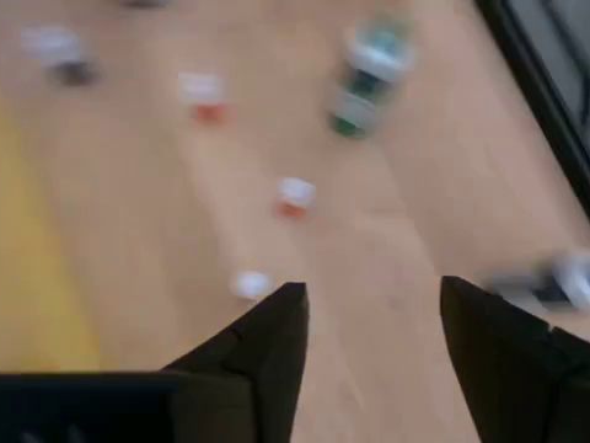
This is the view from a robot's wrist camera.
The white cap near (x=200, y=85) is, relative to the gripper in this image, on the left.
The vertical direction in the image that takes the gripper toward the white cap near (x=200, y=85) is up.
